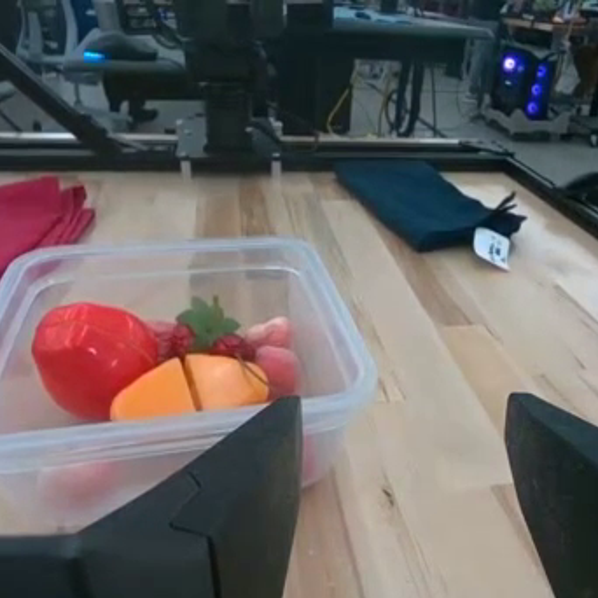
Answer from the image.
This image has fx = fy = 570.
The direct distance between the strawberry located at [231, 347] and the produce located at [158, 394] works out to 5.1 cm.
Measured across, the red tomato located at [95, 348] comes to 5.3 cm.
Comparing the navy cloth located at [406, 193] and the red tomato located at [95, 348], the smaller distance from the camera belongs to the red tomato.
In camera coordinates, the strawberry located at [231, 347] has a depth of 31.2 cm.
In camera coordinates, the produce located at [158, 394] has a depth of 27.4 cm.
